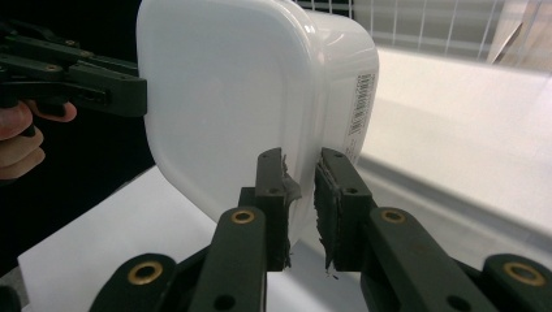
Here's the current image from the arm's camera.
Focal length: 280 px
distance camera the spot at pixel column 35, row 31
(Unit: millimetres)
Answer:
188 millimetres
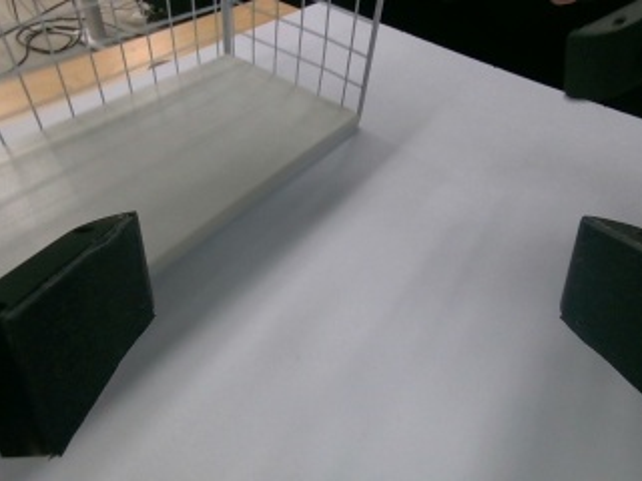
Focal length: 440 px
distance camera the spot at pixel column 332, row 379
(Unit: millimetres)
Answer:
220 millimetres
